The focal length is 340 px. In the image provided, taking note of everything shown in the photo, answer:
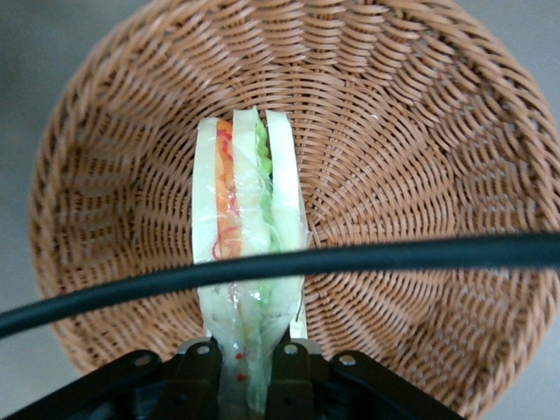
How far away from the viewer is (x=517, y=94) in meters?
0.164

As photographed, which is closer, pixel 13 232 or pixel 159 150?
pixel 159 150

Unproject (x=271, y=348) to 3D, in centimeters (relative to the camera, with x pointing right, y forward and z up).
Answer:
(-0.4, 12.4, -4.9)

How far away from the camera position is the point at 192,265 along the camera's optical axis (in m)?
0.112

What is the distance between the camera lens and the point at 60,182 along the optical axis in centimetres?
18.1

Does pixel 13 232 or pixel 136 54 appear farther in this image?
pixel 13 232

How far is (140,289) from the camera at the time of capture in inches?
4.39

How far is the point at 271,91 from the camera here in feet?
0.673

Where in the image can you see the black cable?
[421, 253]

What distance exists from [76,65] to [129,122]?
0.065m

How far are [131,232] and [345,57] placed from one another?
17.5 centimetres

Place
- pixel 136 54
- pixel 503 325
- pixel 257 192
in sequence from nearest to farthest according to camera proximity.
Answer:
pixel 257 192 → pixel 136 54 → pixel 503 325

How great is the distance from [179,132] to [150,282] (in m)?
0.128

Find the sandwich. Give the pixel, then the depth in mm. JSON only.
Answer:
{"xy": [252, 223], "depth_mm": 137}

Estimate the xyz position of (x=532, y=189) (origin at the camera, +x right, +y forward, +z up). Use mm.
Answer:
(131, 177, 13)

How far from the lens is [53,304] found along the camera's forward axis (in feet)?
0.371

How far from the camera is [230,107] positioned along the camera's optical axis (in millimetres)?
208

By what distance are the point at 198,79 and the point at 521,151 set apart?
0.594ft

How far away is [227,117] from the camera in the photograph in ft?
0.686
